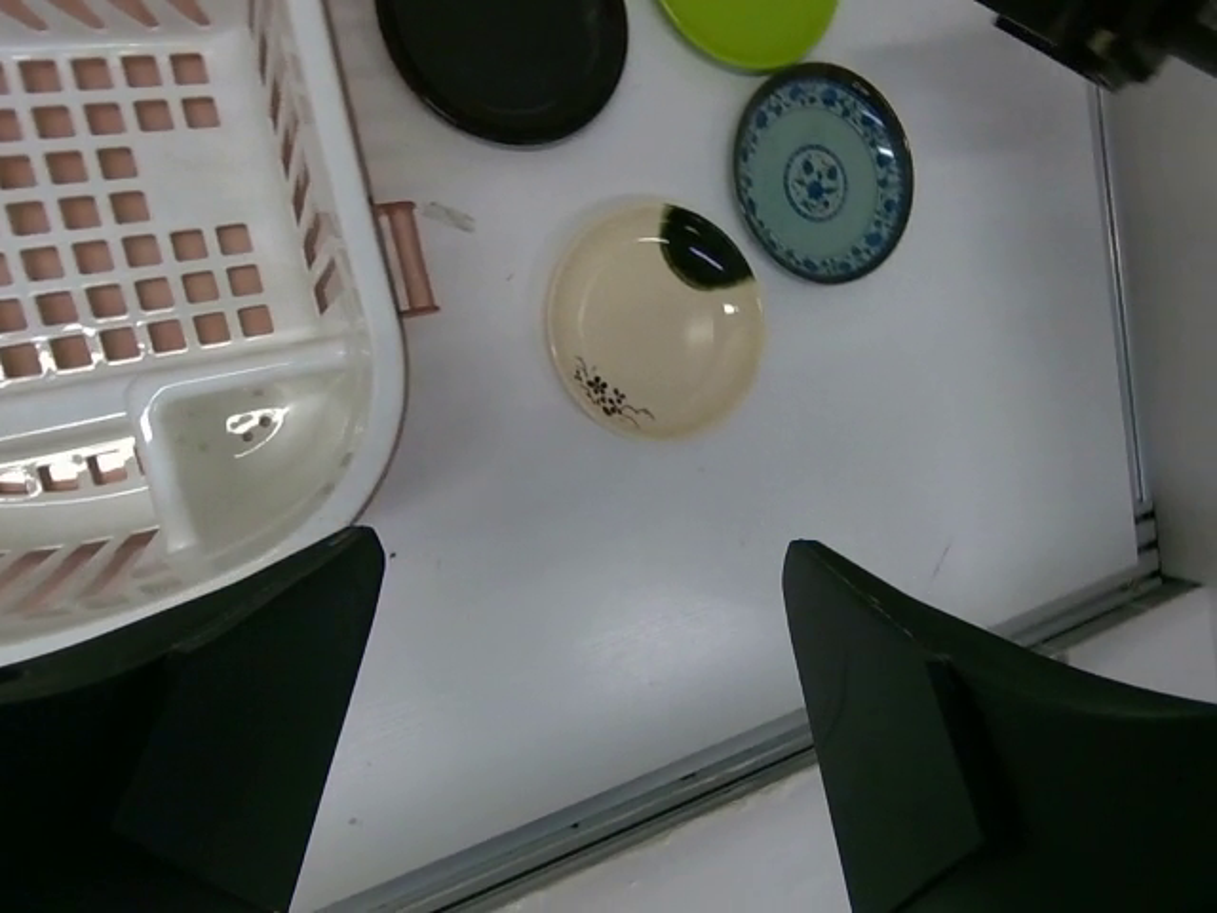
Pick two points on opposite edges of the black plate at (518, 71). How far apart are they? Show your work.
True span: about 13.3 cm
Opposite edges: (400, 73), (620, 73)
Span in the image = 620 - 400 = 220 px
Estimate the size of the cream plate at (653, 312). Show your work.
True span: about 15.0 cm
Opposite edges: (603, 219), (707, 426)
Span in the image = sqrt((707 - 603)^2 + (426 - 219)^2) = 232 px
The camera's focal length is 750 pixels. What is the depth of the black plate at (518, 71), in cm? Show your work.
Depth = focal length * true span / span in the image = 750 * 13.3 / 220 = 45.3 cm
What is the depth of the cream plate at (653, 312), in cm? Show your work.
Depth = focal length * true span / span in the image = 750 * 15.0 / 232 = 48.5 cm
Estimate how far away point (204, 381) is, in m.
0.306
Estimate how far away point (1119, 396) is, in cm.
66.2
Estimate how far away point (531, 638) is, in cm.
47.8
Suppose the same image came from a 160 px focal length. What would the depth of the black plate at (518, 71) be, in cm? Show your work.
Depth = focal length * true span / span in the image = 160 * 13.3 / 220 = 9.7 cm
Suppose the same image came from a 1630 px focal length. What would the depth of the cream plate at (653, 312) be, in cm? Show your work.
Depth = focal length * true span / span in the image = 1630 * 15.0 / 232 = 105.4 cm
